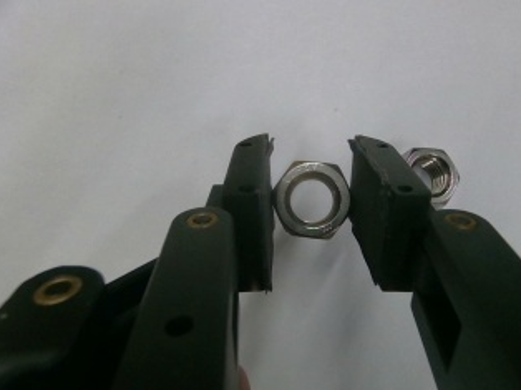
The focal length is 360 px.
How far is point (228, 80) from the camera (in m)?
0.138
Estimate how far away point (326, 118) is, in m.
0.139
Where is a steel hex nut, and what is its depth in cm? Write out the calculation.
Position in the image: (281, 201)
Endpoints: (311, 161), (311, 238)
Size in the image = 238 − 161 = 77 px
Actual size ≈ 1.9 cm
Distance from the camera = focal length × actual size / size in the image = 360 × 1.9 / 77 = 8.9 cm
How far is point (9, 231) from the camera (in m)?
0.122
